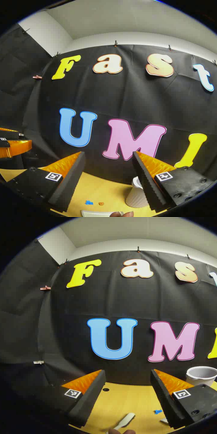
<question>Checking: how far is the surface at (184, 291) from my camera right now? Give it in mm.</question>
<answer>Roughly 471 mm from the viewpoint.</answer>
<question>Say whether the desktop located at (121, 401) is located less than 300 mm from the camera that shot this.</question>
<answer>no</answer>
<question>Next: the surface at (138, 389) or the surface at (82, 385), which is closer to the camera?</question>
<answer>The closer one is the surface at (82, 385).</answer>
